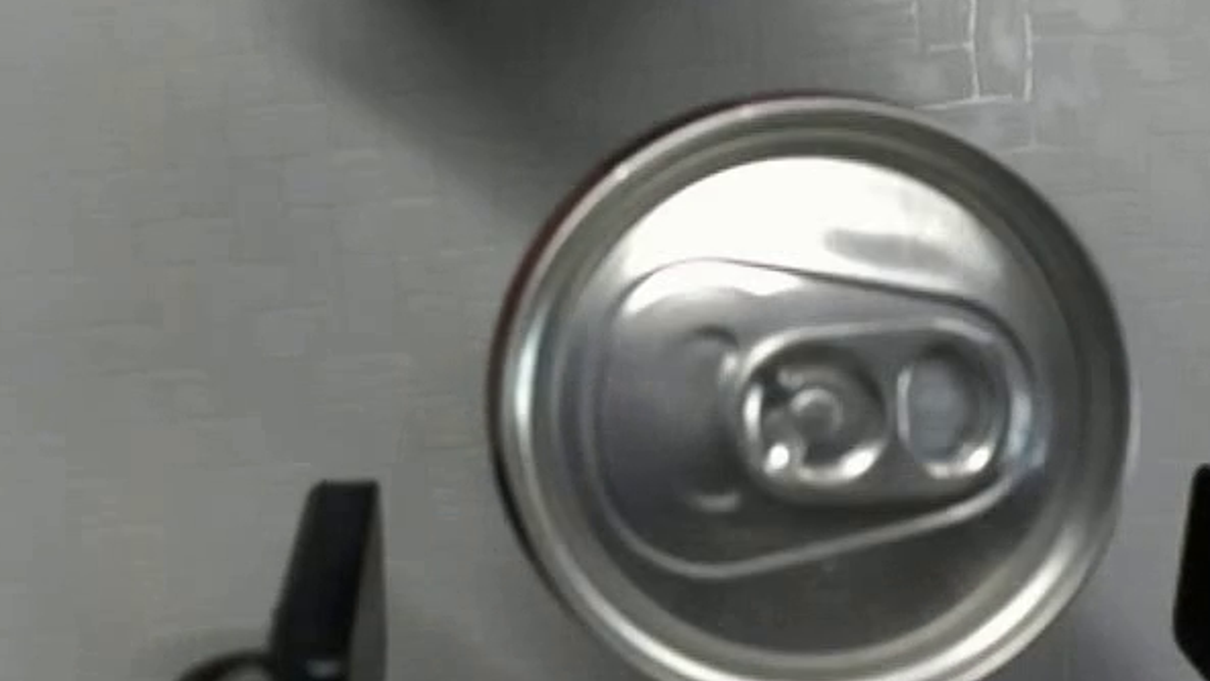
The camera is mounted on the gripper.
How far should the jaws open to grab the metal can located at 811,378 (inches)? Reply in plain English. The metal can located at 811,378 is approximately 2.6 in in width.
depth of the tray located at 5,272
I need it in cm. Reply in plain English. The tray located at 5,272 has a depth from the camera of 23.5 cm.
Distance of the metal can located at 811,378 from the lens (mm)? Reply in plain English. Seen from the camera, the metal can located at 811,378 lies at a depth of 154 mm.
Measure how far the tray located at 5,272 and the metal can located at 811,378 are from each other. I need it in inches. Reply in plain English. Taking depth into account, the tray located at 5,272 and the metal can located at 811,378 are 5.4 in apart.
